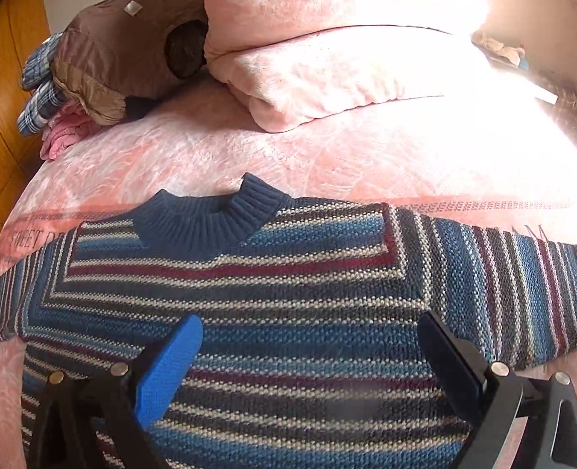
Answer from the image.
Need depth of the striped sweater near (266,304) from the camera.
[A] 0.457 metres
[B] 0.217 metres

[B] 0.217 metres

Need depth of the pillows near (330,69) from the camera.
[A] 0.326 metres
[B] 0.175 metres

[A] 0.326 metres

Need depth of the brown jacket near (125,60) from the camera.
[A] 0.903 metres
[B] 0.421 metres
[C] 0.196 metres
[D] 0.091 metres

[B] 0.421 metres

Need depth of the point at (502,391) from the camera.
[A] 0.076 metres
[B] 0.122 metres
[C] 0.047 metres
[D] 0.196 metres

[C] 0.047 metres

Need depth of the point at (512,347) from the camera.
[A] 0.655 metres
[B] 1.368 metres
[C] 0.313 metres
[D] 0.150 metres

[D] 0.150 metres

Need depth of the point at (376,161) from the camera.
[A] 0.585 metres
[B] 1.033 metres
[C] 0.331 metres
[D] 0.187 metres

[C] 0.331 metres

